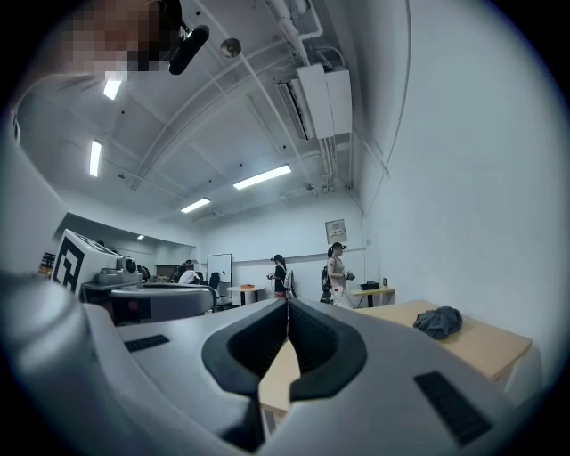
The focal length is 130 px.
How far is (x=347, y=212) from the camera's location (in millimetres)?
3163

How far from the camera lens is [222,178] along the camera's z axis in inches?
126.31

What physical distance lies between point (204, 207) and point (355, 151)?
463.5cm

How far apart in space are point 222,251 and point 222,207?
1491 mm

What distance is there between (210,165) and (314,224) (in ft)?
9.66

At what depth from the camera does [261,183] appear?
3391mm

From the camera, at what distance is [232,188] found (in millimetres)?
3443

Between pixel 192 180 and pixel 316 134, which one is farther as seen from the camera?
pixel 192 180

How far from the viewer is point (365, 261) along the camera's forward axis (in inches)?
108.56

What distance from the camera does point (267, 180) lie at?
3266 mm

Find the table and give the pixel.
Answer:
(480,342)

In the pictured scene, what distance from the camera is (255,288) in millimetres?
3283

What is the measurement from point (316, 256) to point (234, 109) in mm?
3428

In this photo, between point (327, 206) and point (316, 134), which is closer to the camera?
point (316, 134)

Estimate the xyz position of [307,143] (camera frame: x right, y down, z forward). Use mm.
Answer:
(398, -1691, 2336)

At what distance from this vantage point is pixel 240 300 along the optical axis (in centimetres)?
362.0

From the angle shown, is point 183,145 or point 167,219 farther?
point 167,219

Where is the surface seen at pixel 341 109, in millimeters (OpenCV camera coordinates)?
(668, -1490, 1263)
